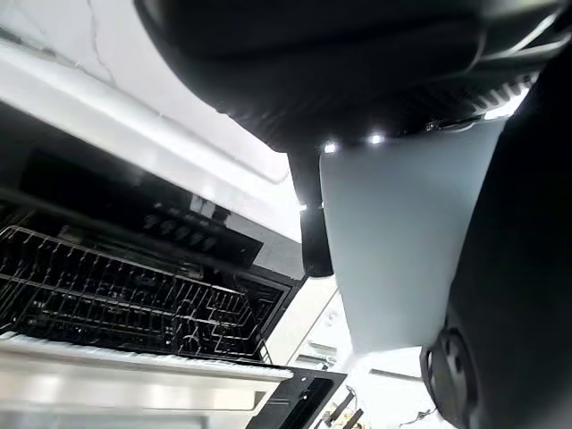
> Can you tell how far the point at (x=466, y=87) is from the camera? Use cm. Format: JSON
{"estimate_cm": 5.7}
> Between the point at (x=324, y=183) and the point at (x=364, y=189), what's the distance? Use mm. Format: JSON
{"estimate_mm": 11}
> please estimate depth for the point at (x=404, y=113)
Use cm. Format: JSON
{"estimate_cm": 6.1}
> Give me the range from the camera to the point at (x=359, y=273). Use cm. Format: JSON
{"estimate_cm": 8.9}
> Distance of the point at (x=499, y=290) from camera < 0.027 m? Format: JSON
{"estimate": false}
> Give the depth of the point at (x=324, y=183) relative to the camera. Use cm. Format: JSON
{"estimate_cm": 7.8}
